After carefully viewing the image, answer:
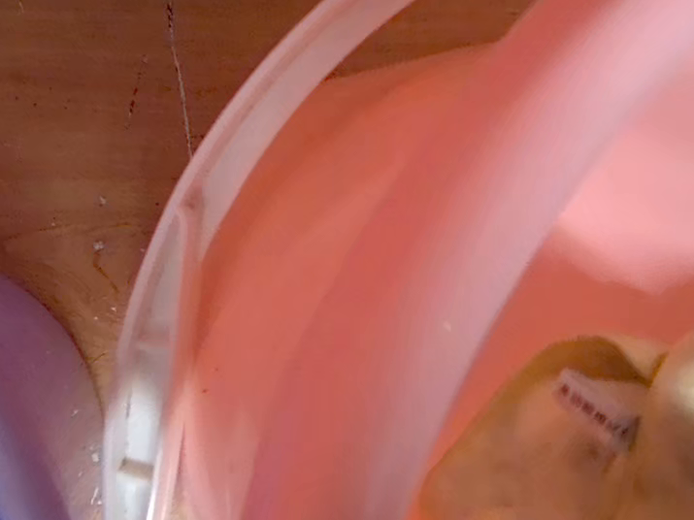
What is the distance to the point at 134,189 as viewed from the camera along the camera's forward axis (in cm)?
27.8

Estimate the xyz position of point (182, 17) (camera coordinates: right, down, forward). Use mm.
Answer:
(-73, -100, 281)

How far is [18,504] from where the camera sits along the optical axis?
10.4 cm

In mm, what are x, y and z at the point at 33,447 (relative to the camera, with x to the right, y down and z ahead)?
(-54, 30, 107)

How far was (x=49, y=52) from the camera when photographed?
268 millimetres

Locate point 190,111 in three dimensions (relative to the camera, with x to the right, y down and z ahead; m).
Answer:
(-0.070, -0.061, 0.282)

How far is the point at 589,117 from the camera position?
0.073m

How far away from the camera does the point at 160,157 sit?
0.280 m

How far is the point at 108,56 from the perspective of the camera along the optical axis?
274 mm

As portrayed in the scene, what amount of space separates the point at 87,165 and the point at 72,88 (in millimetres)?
31

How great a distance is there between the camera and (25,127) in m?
0.266

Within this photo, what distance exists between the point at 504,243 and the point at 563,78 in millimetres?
18

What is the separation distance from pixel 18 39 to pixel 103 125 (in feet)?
0.159

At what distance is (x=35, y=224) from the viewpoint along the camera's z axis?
0.268m

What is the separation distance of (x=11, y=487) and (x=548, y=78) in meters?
0.099

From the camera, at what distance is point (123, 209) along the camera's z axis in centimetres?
27.7
